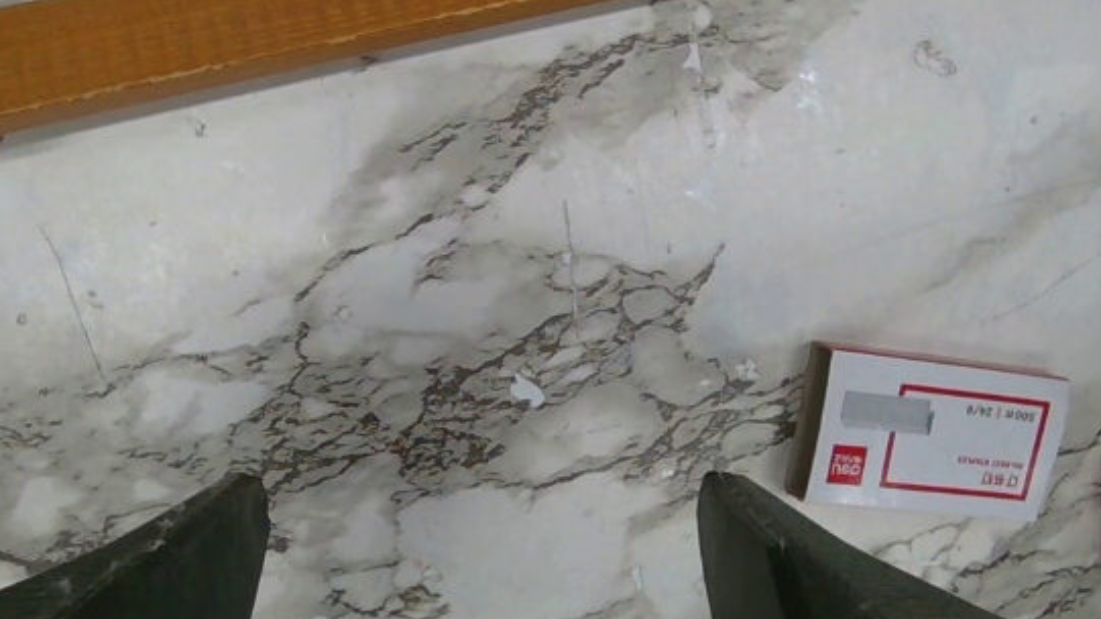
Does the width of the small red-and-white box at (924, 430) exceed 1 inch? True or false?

True

